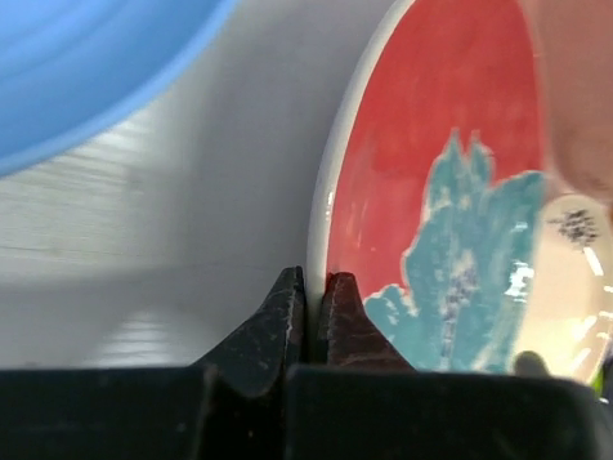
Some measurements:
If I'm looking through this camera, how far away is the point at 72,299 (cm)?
Its depth is about 13.2 cm.
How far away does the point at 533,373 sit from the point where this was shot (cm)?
That's 32.2 cm.
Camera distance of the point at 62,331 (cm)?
Its depth is about 13.1 cm.
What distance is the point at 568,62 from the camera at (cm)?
The depth is 25.0 cm.
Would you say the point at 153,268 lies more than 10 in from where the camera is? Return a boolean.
false
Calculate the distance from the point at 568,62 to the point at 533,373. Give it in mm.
Roughly 194 mm.
